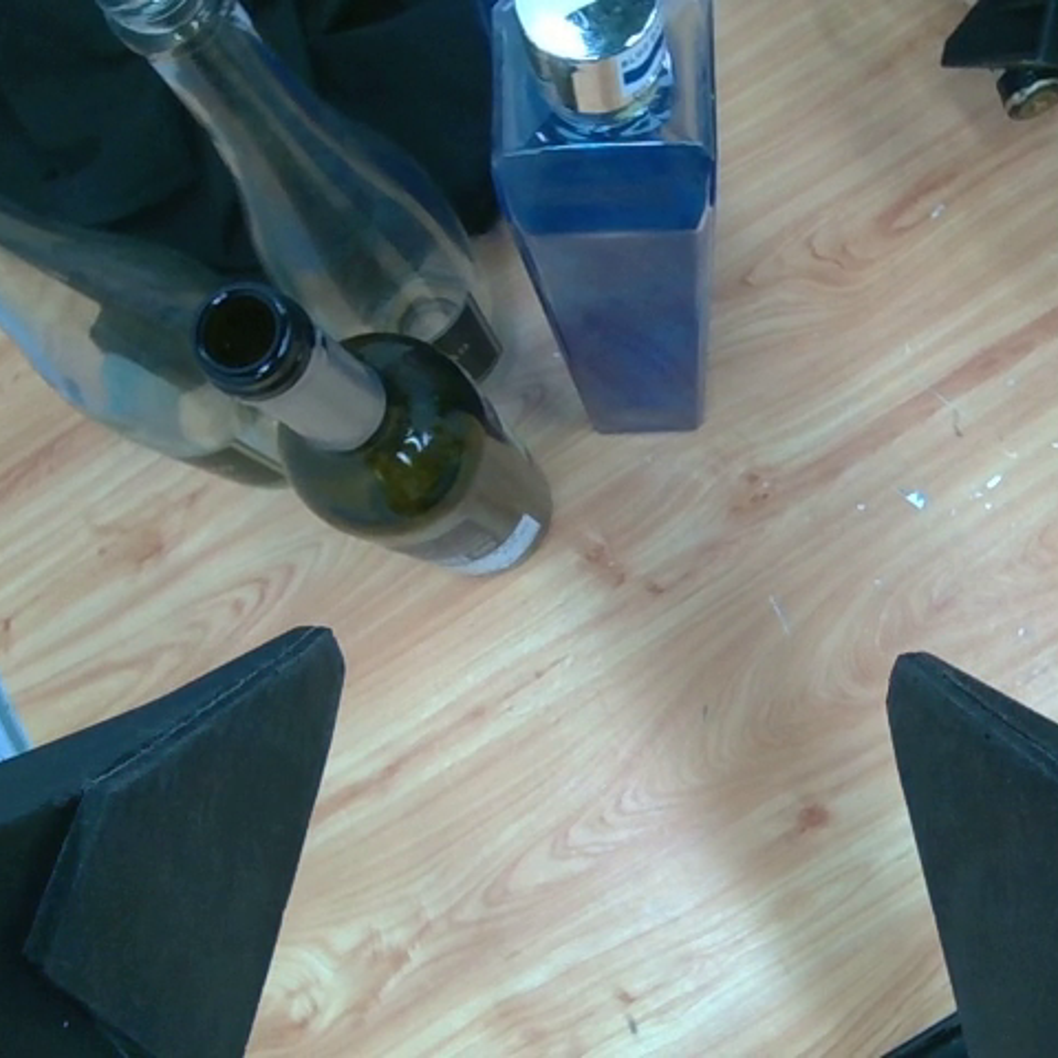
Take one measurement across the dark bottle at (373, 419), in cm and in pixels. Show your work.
Real size: about 6.9 cm
Opposite edges: (335, 527), (403, 336)
Apparent size = sqrt((403 - 335)^2 + (527 - 336)^2) = 203 px
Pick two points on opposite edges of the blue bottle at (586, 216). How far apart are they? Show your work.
Real size: about 5.7 cm
Opposite edges: (508, 216), (713, 216)
Apparent size = 713 - 508 = 205 px
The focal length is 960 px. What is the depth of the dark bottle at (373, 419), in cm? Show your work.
Depth = focal length * real size / apparent size = 960 * 6.9 / 203 = 32.6 cm
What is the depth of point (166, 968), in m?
0.096
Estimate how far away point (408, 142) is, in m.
0.485
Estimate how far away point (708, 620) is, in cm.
50.2
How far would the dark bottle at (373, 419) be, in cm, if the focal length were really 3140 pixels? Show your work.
Depth = focal length * real size / apparent size = 3140 * 6.9 / 203 = 106.7 cm
